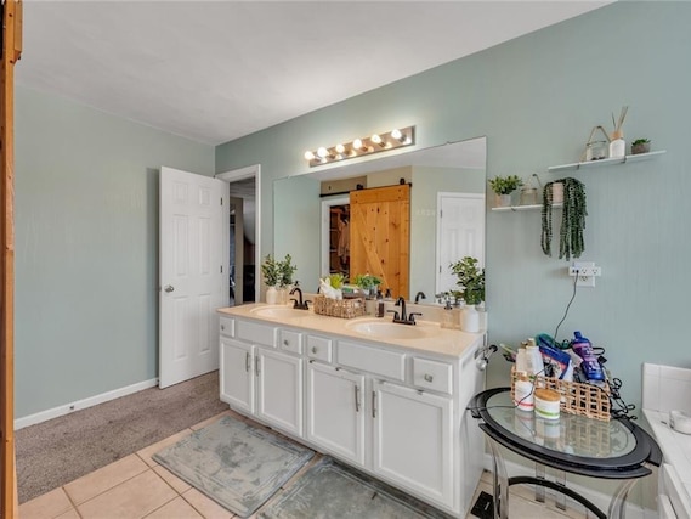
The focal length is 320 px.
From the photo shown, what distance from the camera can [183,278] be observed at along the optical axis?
10.5ft

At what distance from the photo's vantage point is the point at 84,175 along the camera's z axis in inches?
106

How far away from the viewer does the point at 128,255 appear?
9.78 ft

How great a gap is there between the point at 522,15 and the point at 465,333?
1.71 m

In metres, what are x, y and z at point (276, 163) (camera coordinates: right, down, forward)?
(-0.66, -0.92, 3.09)

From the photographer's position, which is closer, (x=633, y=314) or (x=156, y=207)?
(x=633, y=314)

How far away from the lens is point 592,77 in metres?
1.65

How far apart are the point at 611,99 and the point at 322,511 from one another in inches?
99.6

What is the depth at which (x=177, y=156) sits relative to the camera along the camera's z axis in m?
3.33

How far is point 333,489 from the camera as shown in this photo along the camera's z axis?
1.81m

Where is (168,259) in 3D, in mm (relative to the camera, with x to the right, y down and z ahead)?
(-1677, 0, 3074)

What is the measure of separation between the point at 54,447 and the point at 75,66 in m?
2.52

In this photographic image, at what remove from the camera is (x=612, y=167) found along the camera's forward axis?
1.60 metres

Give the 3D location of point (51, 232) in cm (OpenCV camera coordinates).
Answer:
(-228, -21, 253)

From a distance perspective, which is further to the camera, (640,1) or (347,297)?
(347,297)

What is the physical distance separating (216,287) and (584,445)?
130 inches

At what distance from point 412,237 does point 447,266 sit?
0.31 m

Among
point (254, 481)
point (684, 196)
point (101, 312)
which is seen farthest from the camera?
point (101, 312)

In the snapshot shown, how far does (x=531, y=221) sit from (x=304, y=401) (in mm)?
1743

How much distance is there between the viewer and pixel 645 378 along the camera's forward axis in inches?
60.3

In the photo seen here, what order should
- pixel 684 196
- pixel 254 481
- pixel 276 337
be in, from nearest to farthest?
pixel 684 196
pixel 254 481
pixel 276 337

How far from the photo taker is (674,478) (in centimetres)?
107
